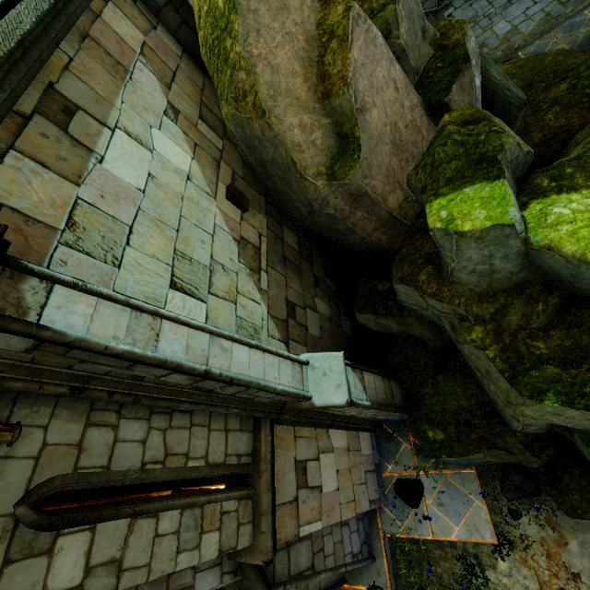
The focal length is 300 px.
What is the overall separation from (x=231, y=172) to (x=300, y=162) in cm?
207

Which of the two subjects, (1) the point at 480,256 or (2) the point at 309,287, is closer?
(1) the point at 480,256

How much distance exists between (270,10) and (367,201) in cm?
306

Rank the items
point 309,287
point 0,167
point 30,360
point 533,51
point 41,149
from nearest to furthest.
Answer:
point 30,360, point 0,167, point 41,149, point 309,287, point 533,51

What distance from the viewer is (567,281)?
3.52 metres

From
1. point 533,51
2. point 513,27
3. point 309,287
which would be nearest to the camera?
point 309,287

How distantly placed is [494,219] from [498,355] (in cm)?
195

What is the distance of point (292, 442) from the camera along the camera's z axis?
4.83 metres

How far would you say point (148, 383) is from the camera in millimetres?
2889

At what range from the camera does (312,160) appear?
4.71 metres

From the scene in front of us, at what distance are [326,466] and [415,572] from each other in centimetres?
322

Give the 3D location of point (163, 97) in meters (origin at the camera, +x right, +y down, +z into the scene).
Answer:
(-2.29, -3.45, 5.14)

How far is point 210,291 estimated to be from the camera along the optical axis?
4484 millimetres

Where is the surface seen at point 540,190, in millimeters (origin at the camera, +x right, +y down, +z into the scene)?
(2910, -1239, 3494)

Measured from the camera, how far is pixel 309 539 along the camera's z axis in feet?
16.7

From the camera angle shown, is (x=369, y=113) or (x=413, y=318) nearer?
(x=369, y=113)

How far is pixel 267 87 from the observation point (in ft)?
14.4

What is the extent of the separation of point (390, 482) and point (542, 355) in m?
4.72

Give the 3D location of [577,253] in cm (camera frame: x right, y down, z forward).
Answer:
(301, -45, 314)

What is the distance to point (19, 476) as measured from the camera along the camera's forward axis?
2.25 metres

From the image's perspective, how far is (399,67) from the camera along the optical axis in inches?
198

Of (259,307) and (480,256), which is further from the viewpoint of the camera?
(259,307)

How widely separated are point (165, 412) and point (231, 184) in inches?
166
